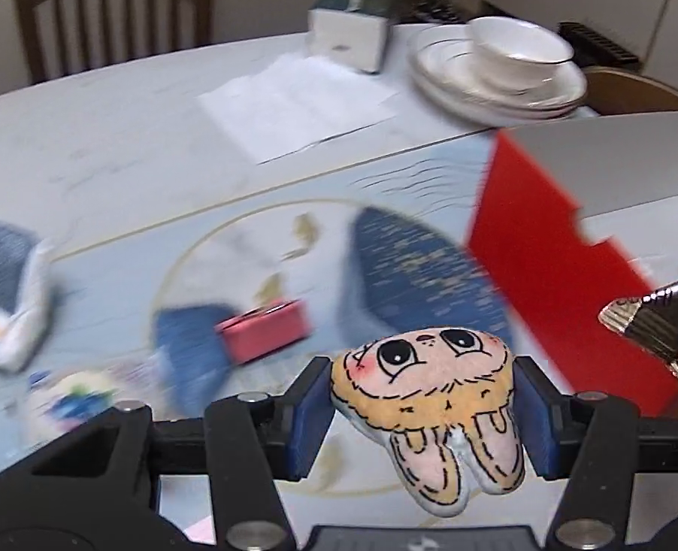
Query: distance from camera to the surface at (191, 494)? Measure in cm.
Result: About 28.6 cm.
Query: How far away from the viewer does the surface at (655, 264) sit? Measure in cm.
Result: Roughly 43.3 cm from the viewpoint.
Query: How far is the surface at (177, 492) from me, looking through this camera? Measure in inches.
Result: I'd estimate 11.2 in.
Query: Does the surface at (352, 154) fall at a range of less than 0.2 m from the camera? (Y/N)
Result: N
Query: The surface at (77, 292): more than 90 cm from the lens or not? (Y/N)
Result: N
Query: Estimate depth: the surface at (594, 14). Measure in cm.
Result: Roughly 203.0 cm.
